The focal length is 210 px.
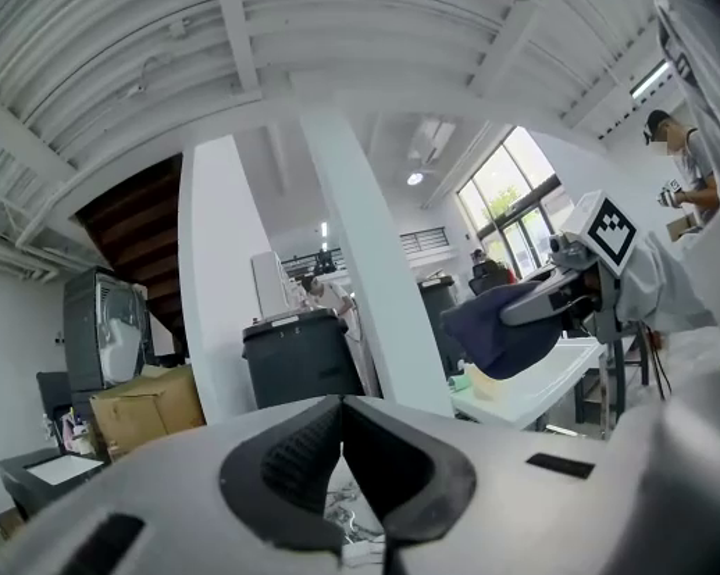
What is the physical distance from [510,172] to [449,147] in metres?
1.848

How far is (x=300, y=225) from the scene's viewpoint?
5.682 metres

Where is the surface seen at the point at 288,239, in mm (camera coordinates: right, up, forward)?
(-1991, 1365, 5603)

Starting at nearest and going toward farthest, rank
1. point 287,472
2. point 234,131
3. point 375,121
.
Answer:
point 287,472, point 234,131, point 375,121

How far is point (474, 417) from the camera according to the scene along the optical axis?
0.629 meters

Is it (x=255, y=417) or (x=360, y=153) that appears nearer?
(x=255, y=417)

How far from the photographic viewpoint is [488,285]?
233.4 centimetres

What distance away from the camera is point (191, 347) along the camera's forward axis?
804 millimetres

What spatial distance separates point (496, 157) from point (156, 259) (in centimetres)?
778.6

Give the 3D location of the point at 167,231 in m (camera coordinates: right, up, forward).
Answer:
(-1.911, 0.592, 1.577)

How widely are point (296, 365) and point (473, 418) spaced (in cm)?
78.9

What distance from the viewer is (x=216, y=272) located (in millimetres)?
1162

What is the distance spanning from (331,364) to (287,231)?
5373 mm

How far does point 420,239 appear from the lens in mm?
6356

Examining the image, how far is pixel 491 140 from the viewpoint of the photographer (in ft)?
15.182

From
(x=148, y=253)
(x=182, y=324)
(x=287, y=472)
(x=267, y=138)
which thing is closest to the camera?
(x=287, y=472)

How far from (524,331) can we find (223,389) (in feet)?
3.849

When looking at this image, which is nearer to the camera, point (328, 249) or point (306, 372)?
point (306, 372)

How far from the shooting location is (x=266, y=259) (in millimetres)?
2160

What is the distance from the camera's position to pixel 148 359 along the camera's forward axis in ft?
3.748

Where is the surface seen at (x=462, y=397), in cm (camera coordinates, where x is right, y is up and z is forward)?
(42.6, -44.6, 76.4)

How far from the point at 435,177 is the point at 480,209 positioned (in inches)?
70.39

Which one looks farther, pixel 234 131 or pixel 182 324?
pixel 182 324
